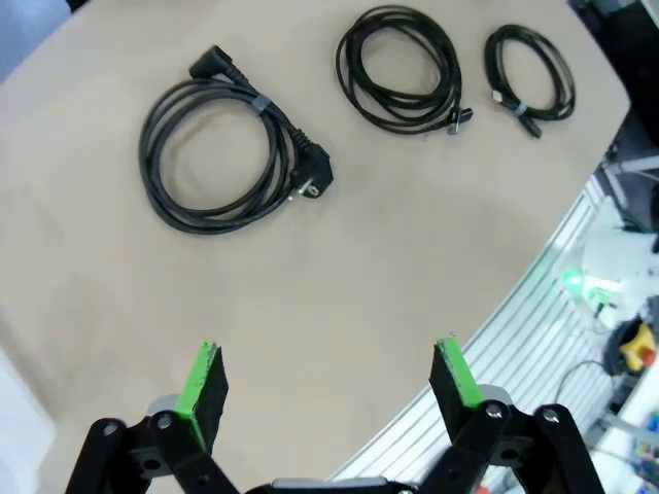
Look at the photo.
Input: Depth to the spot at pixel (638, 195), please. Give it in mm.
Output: 1461 millimeters
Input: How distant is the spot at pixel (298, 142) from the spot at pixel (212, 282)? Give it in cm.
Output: 15 centimeters
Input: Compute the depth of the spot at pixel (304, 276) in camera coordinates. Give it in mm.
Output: 358 millimeters
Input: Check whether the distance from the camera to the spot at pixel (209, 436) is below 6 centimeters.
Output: No
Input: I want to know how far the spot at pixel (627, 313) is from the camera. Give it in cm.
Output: 56 centimeters
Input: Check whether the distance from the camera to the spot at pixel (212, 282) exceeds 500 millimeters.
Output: No
